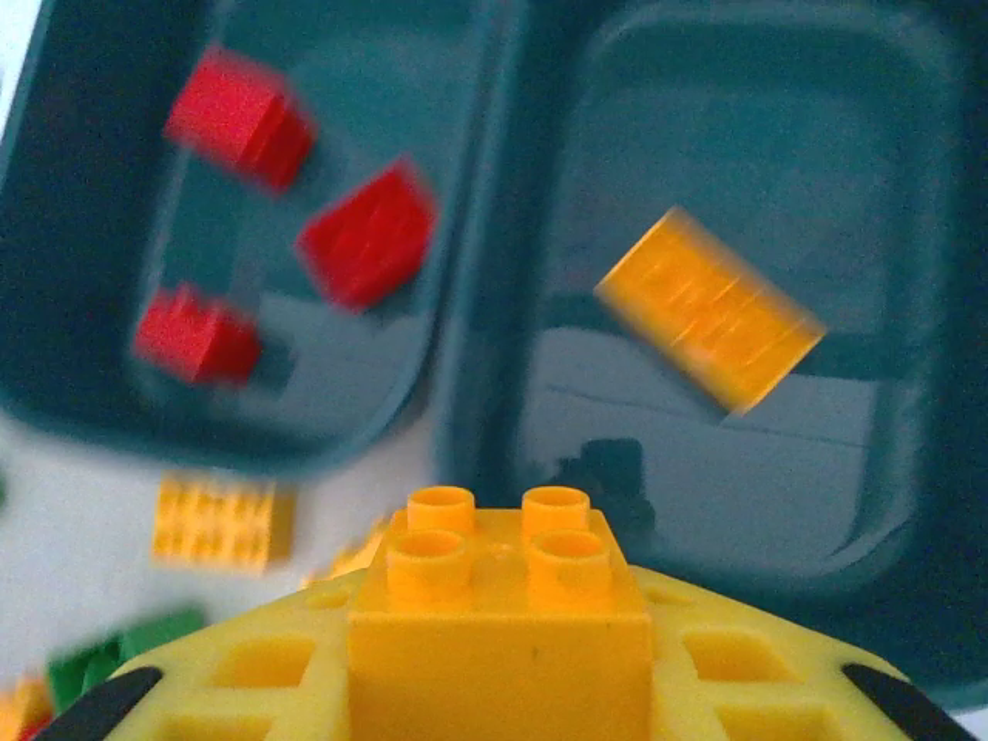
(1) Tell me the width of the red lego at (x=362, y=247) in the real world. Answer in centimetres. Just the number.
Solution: 3.7
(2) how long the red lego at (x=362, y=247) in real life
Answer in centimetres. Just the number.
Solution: 5.2
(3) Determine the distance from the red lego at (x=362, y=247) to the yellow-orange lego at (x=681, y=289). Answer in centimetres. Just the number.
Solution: 11.4
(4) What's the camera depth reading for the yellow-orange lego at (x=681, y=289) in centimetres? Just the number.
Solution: 19.9
